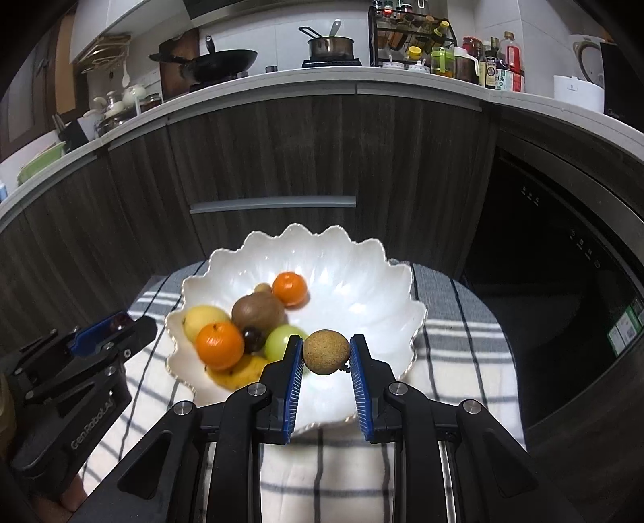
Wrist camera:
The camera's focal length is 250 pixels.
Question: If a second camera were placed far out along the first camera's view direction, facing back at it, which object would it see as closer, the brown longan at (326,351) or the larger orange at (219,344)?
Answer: the larger orange

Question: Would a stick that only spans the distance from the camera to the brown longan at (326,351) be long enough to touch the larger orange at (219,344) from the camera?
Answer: no

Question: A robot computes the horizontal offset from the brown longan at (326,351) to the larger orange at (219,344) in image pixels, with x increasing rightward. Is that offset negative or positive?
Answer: negative

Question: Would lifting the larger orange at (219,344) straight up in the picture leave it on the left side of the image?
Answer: yes

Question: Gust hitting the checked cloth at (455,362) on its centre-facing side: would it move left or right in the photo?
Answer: right

